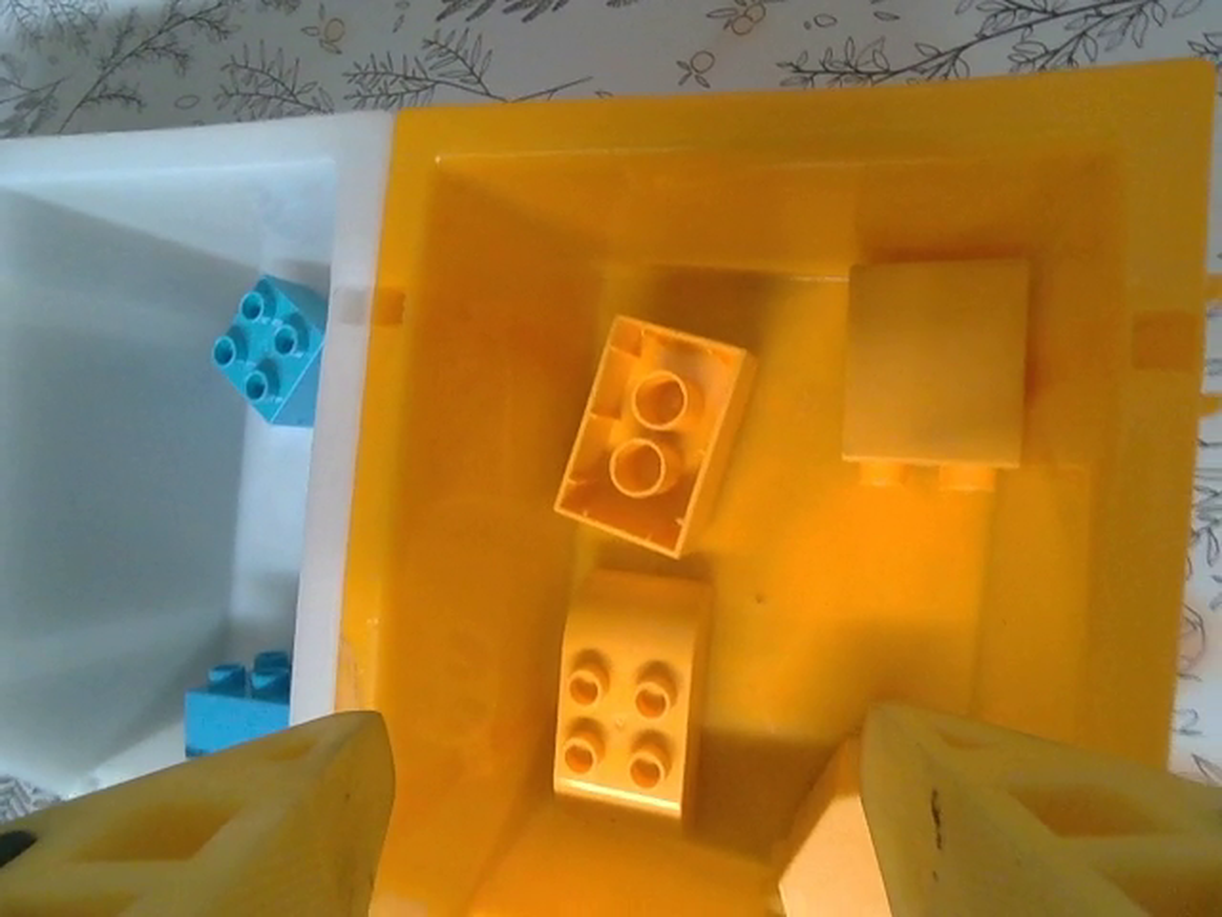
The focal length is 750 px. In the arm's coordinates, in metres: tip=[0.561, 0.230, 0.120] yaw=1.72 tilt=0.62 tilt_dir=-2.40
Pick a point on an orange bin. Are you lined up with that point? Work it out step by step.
Orange bin: pixel (1070, 574)
Spot straight below the gripper: (763, 627)
Offset right in the picture ≈ 0.054 m
Offset up in the picture ≈ 0.019 m
Picture right, in the arm's axes = (cos(yaw), sin(yaw)) = (cos(1.72), sin(1.72)) = (-0.149, 0.989)
Picture up, in the arm's axes = (-sin(yaw), cos(yaw)) = (-0.989, -0.149)
Move = offset right × picture right + offset up × picture up = 0.054 × (-0.149, 0.989) + 0.019 × (-0.989, -0.149) = (-0.027, 0.051) m
New position = tip + move = (0.561, 0.230) + (-0.027, 0.051) = (0.534, 0.281) m
Distance to move = √((-0.027)² + 0.051²) = 0.058 m
Lined up (within 0.02 m)? 0.058 ≥ 0.02, so no
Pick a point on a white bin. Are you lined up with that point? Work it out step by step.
White bin: pixel (153, 421)
Spot straight below the gripper: (763, 627)
Offset right in the picture ≈ -0.165 m
Offset up in the picture ≈ 0.056 m
Picture right, in the arm's axes = (cos(yaw), sin(yaw)) = (cos(1.72), sin(1.72)) = (-0.149, 0.989)
Picture up, in the arm's axes = (-sin(yaw), cos(yaw)) = (-0.989, -0.149)
Move = offset right × picture right + offset up × picture up = -0.165 × (-0.149, 0.989) + 0.056 × (-0.989, -0.149) = (-0.031, -0.172) m
New position = tip + move = (0.561, 0.230) + (-0.031, -0.172) = (0.530, 0.058) m
Distance to move = √((-0.031)² + (-0.172)²) = 0.175 m
Lined up (within 0.02 m)? 0.175 ≥ 0.02, so no
